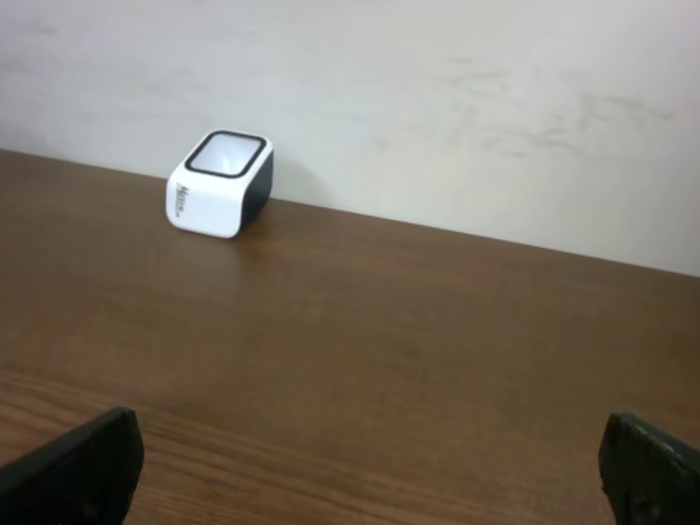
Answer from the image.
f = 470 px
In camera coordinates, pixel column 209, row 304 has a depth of 0.433 m.
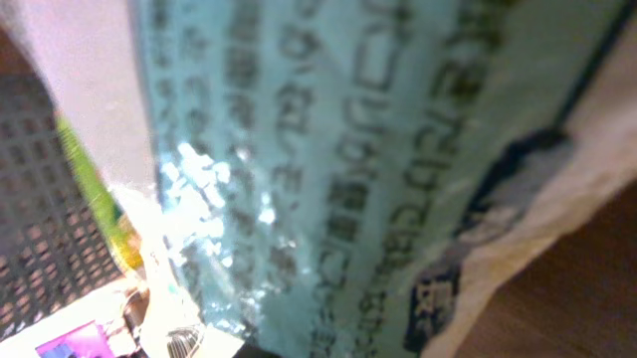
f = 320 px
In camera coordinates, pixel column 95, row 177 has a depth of 0.205 m.
